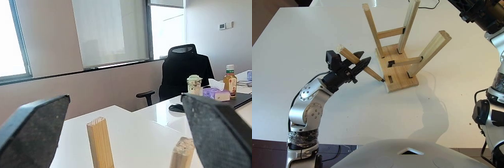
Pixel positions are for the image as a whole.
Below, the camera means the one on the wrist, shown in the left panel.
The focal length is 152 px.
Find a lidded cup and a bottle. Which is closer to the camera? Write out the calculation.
Lidded cup: at (194, 84), depth: about 98.6 cm
Bottle: at (230, 79), depth: about 88.9 cm
Comparison: 88.9 < 98.6
Answer: bottle
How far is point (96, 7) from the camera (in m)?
1.662
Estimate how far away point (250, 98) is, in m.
0.882
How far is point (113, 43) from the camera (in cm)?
183.2
